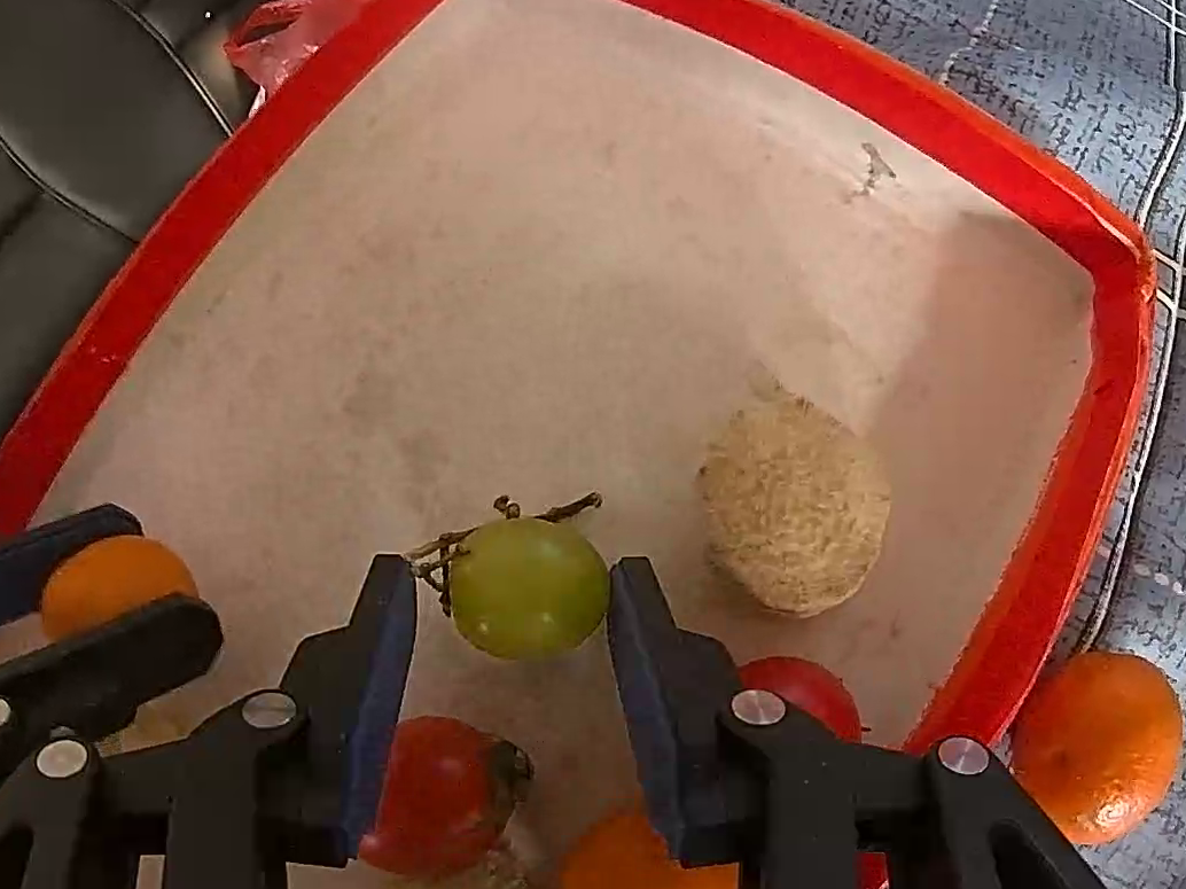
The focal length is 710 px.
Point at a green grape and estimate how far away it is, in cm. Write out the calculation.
Pixel: (529, 586)
Opposite edges: (528, 517), (528, 657)
Span in pixels = 657 - 517 = 140 px
Actual span: about 2.4 cm
Distance = focal length * actual span / span in pixels = 710 * 2.4 / 140 = 12.2 cm
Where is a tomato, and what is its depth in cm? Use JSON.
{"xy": [828, 695], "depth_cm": 9.6}
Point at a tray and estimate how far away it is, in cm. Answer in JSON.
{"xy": [574, 197], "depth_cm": 16.5}
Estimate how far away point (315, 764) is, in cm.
7.2
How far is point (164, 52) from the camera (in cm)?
64.2
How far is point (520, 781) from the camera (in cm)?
10.9
